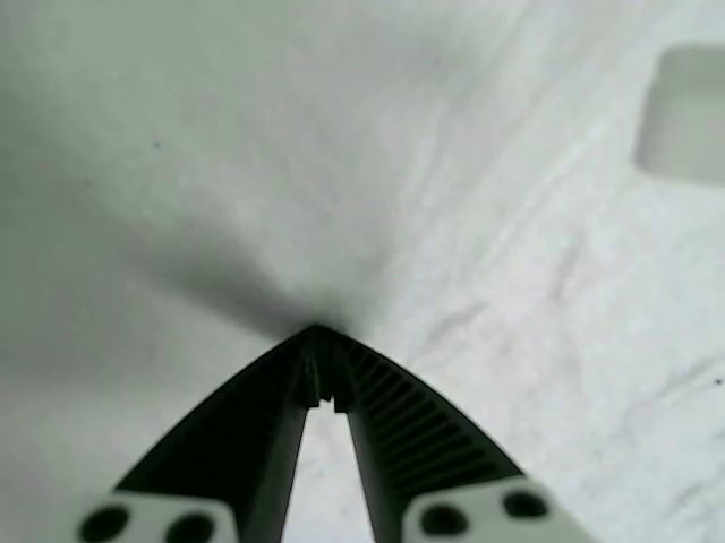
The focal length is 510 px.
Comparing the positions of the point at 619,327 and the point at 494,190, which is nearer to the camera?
the point at 494,190

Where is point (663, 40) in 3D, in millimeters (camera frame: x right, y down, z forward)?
(63, -49, 107)

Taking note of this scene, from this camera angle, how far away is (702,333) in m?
0.162

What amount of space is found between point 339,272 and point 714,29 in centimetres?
10.1

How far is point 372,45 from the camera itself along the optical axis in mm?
106

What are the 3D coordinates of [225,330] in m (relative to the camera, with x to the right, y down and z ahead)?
(-0.039, 0.017, 0.148)

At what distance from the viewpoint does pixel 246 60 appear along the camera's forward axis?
10.6cm

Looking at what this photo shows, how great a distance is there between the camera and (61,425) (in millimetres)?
153

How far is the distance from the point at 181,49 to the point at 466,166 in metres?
0.068

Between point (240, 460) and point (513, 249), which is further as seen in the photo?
point (513, 249)

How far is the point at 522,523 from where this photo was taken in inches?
2.85

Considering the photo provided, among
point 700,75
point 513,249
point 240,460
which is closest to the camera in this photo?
point 240,460

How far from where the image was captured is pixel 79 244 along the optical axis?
0.131 m

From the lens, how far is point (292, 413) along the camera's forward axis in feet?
0.360

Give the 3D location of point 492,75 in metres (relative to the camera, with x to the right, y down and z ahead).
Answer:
(0.028, -0.042, 0.110)

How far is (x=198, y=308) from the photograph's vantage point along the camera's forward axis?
0.143 metres

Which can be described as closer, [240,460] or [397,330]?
[240,460]

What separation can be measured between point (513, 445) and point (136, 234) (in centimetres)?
14.9

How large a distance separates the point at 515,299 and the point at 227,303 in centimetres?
8.3

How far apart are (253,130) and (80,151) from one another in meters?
0.039

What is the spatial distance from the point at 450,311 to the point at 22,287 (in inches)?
4.61

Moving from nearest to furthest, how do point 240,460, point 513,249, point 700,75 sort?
1. point 240,460
2. point 700,75
3. point 513,249

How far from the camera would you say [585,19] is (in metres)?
0.104
